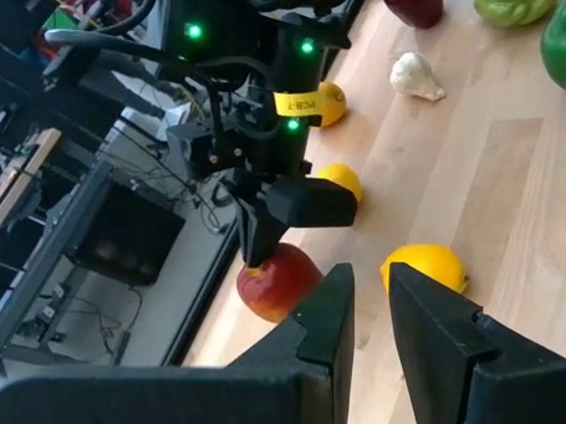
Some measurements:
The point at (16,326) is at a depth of 2.59 m.
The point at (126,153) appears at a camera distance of 3.12 m.
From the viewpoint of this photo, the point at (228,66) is 0.29 m away.
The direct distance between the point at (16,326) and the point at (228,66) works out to 2.88 m.
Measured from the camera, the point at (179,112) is 3.30 m away.
